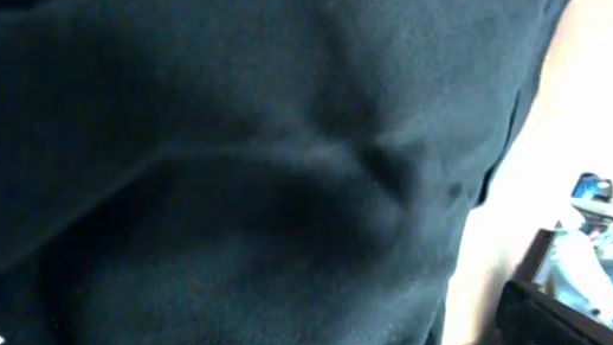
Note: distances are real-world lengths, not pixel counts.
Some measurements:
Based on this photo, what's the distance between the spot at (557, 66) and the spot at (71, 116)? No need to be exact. 0.45 m
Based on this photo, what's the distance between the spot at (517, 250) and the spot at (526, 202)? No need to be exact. 0.06 m
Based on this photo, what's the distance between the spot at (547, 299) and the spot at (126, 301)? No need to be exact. 0.09 m
